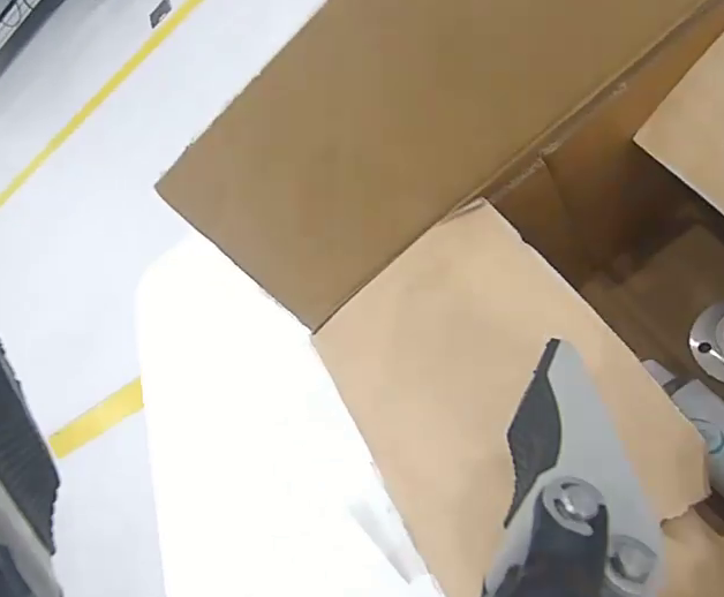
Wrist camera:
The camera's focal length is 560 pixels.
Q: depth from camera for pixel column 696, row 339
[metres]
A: The depth is 0.360 m.
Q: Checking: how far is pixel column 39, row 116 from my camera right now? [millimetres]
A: Roughly 2467 mm.
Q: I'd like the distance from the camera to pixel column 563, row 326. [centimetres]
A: That's 24.7 cm.
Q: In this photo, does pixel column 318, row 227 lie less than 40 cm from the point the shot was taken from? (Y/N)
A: Y
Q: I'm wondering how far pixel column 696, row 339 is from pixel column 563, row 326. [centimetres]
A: Somewhere around 16.2 cm.
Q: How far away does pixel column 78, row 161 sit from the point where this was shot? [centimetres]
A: Somewhere near 212.6 cm.
